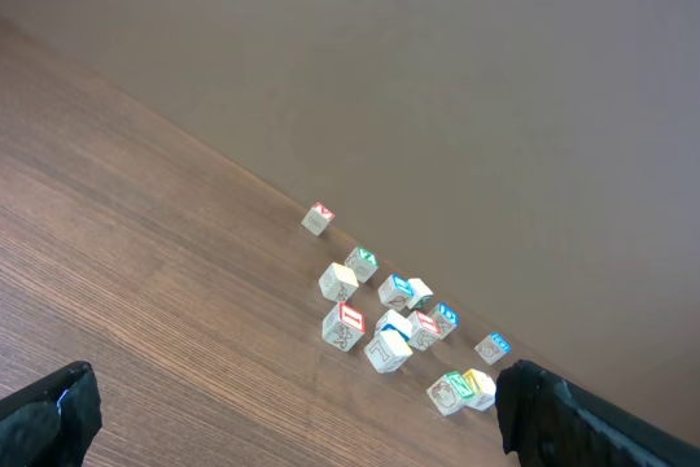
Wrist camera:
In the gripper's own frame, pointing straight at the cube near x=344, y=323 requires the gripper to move down.
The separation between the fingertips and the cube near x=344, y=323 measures 314mm.
